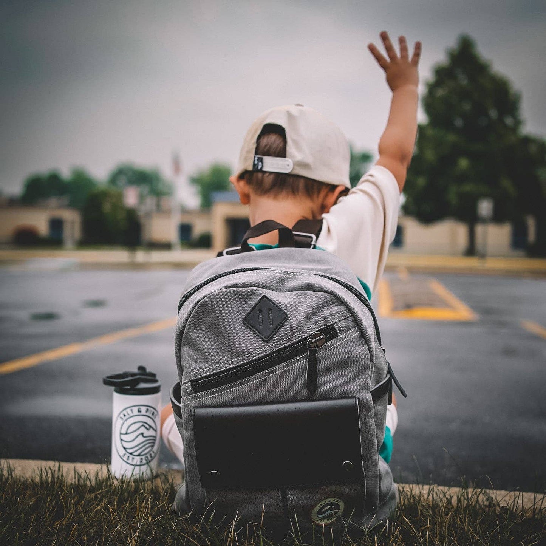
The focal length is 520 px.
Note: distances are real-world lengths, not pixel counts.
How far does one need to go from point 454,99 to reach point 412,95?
1368 inches

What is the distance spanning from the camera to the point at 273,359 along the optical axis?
1442 millimetres

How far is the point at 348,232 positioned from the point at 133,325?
5705 millimetres

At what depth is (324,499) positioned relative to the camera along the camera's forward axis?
1495 millimetres

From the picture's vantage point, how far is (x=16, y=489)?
6.63 ft

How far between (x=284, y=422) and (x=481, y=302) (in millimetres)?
9607

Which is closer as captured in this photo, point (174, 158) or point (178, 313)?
point (178, 313)

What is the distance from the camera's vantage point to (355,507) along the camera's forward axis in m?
1.54

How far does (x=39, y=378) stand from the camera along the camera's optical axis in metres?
4.30

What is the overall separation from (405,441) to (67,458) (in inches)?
74.7

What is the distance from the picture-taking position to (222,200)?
45.4 meters

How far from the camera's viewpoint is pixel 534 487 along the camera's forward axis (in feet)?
6.94

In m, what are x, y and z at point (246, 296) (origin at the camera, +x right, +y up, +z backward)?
(-0.07, -0.07, -1.46)

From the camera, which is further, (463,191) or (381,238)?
(463,191)

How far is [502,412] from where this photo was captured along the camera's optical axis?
3.66 m

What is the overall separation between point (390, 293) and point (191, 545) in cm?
983

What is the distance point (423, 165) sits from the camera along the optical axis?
33.5 metres

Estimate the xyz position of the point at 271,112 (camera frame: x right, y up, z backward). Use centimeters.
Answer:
(-1, 55, -178)

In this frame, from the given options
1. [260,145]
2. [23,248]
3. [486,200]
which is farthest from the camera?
[23,248]

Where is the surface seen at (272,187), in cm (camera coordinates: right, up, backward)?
(0, 29, -175)

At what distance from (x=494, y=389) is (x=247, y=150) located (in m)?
3.35

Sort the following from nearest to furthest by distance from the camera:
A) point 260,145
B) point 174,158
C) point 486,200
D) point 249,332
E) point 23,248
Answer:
point 249,332 → point 260,145 → point 486,200 → point 174,158 → point 23,248

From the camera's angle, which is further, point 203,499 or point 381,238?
point 381,238
